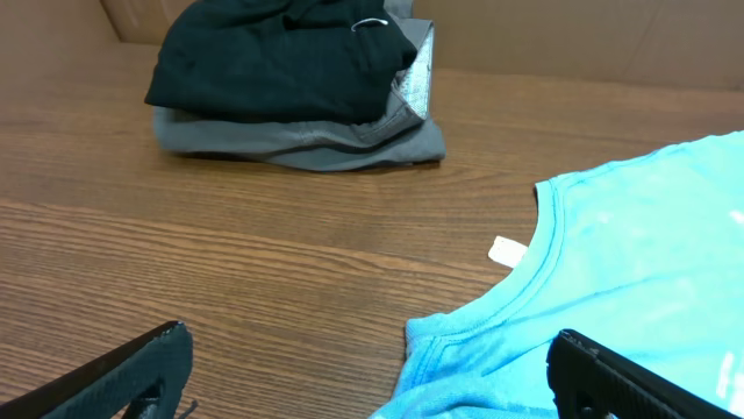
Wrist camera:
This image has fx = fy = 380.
How far must I translate sideways so my jaws align with the fabric near (264, 59)?
(1) right by 9.4 cm
(2) left by 9.4 cm
(2) left by 9.4 cm
Guess how far the small white tag is from the lens.
(1) 14.3 cm
(2) 28.2 cm
(2) 28.2 cm
Could you tell me how far to the left or right the small white tag is from the fingers?
(1) left by 10.1 cm
(2) right by 10.1 cm
(2) right by 10.1 cm
What advance is still needed to bring the fingertips level with the fabric near (264, 59)?
(1) 19.0 cm
(2) 27.7 cm
(2) 27.7 cm
